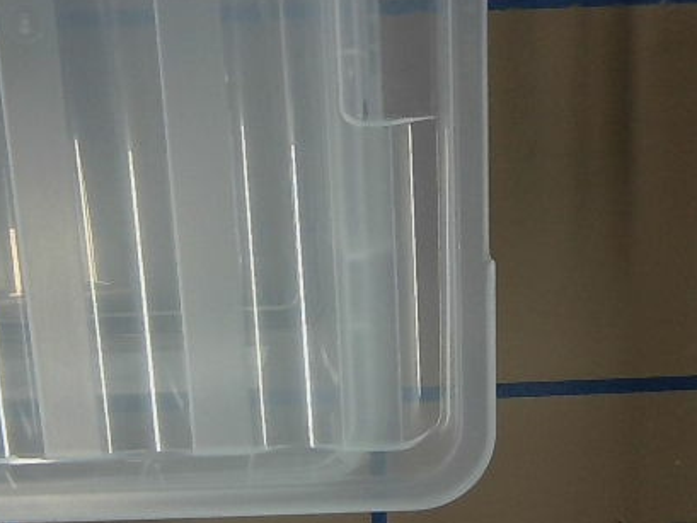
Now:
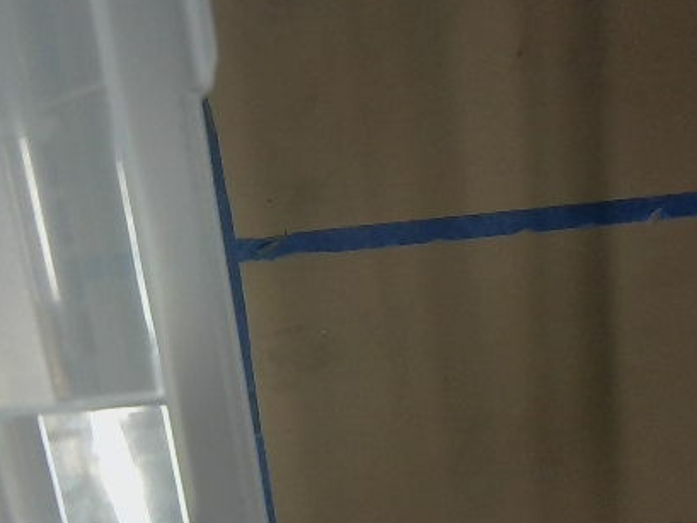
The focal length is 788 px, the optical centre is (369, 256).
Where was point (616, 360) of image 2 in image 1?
[634, 107]
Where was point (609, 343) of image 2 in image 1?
[629, 94]
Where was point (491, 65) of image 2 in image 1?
out of view
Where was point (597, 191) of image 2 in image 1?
out of view
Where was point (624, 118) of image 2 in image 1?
out of view
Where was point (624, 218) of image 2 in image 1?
[643, 1]
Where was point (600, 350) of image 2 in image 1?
[623, 98]
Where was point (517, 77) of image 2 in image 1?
out of view
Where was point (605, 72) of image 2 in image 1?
out of view
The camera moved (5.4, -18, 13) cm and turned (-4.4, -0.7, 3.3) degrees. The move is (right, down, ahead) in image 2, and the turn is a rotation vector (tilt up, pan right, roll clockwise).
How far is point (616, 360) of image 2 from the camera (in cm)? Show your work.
In image 1: (634, 107)
Lens distortion: small
Without the rotation = (634, 107) rotated by (4.4, 0.7, -3.3) degrees = (639, 27)
Shift in y = 27 - 360 = -333 px
Pixels from centre = 27 - 256 = -229 px
Depth = (focal length * move down - pixels from centre * move ahead) / shift = (788 * (-18) - (-229) * 13) / (-333) = (-14184 - (-2977)) / (-333) = -11207 / (-333) = 33.7 cm
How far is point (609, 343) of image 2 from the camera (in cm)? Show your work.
In image 1: (629, 94)
Lens distortion: small
Without the rotation = (629, 94) rotated by (4.4, 0.7, -3.3) degrees = (633, 14)
Shift in y = 14 - 343 = -329 px
Pixels from centre = 14 - 256 = -242 px
Depth = (focal length * move down - pixels from centre * move ahead) / shift = (788 * (-18) - (-242) * 13) / (-329) = (-14184 - (-3146)) / (-329) = -11038 / (-329) = 33.6 cm
